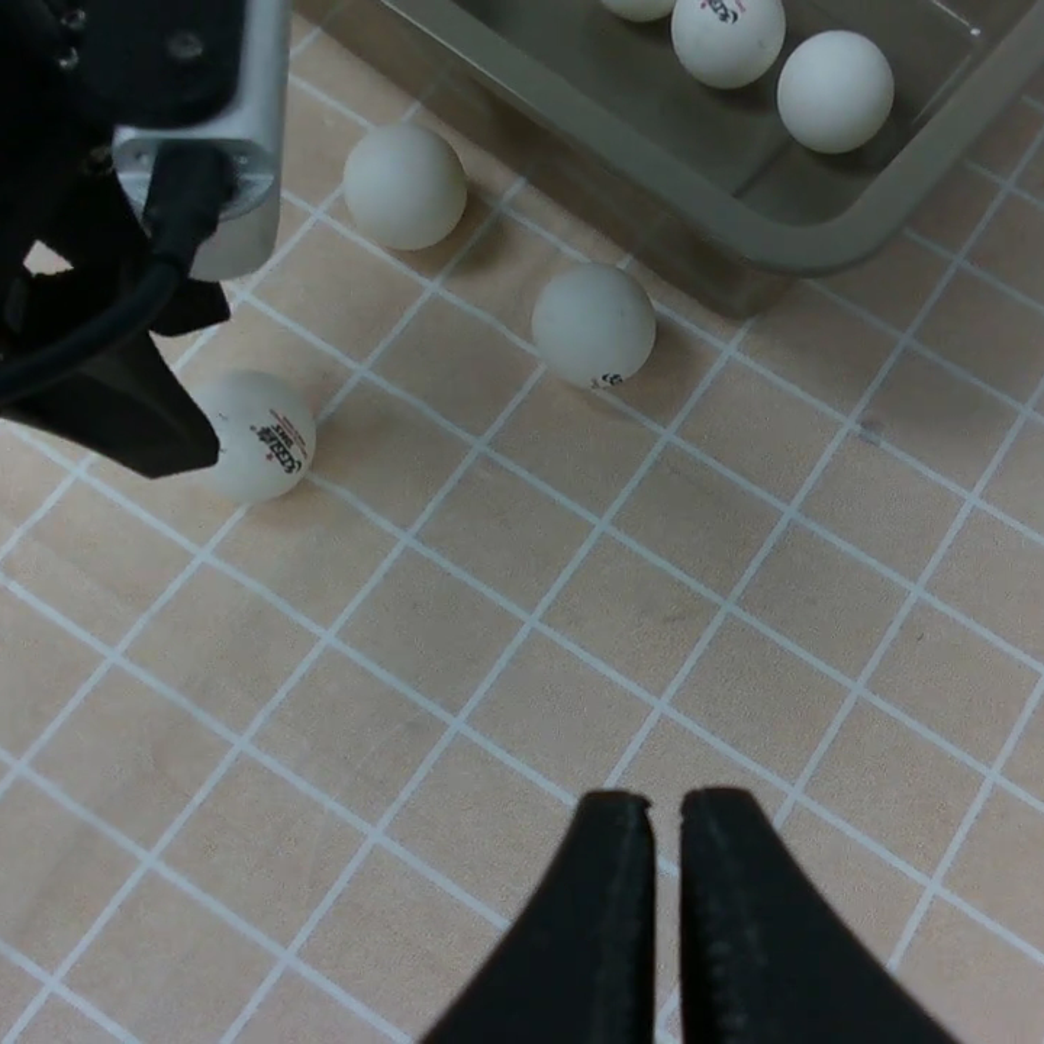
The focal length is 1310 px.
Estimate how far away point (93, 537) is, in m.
0.403
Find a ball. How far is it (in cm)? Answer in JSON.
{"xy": [402, 176], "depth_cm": 41.9}
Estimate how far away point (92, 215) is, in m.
0.305
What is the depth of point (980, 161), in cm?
48.6
